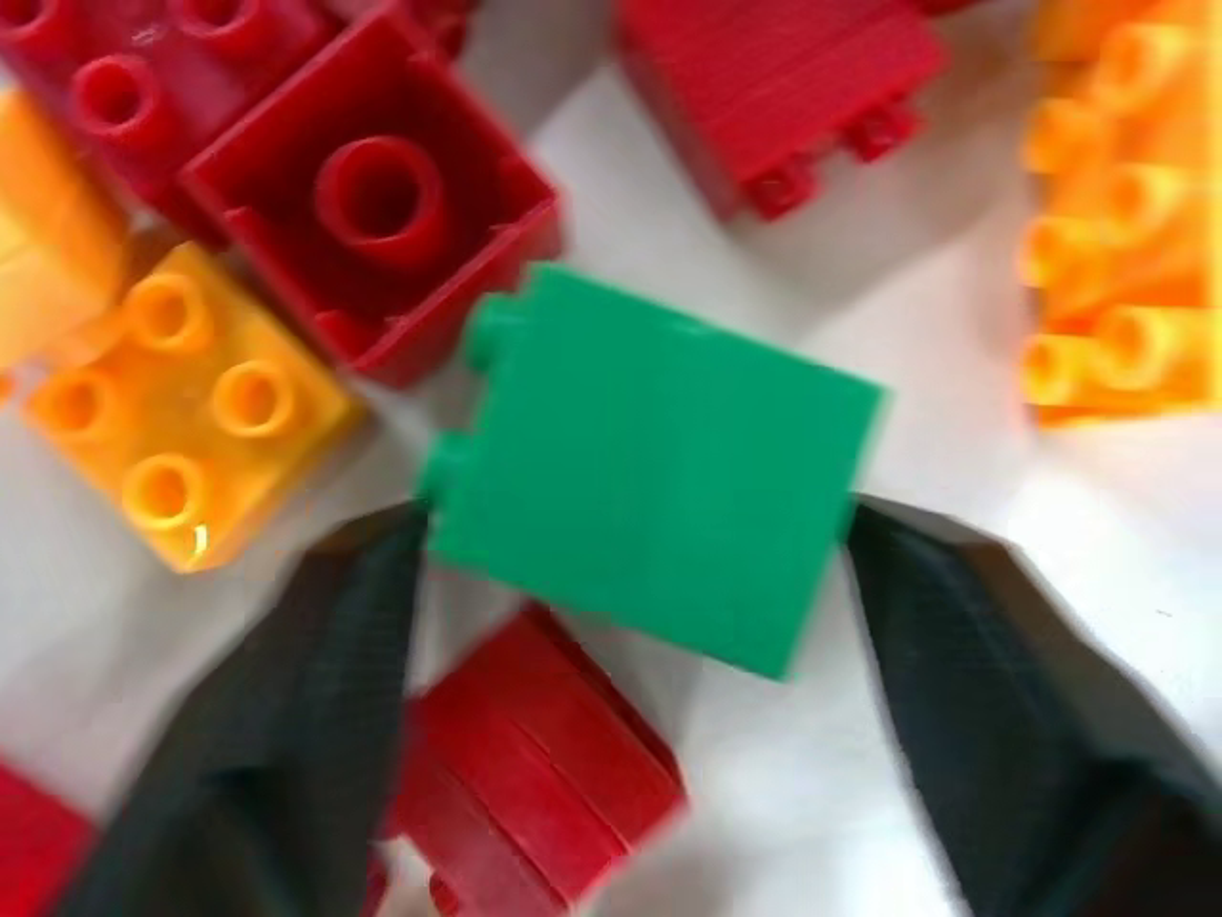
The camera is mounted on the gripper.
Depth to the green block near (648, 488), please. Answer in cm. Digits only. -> 8.6
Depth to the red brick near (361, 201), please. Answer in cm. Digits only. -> 9.5
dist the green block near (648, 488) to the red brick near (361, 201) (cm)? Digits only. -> 5.1
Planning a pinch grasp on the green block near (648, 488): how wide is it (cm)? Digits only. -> 4.4
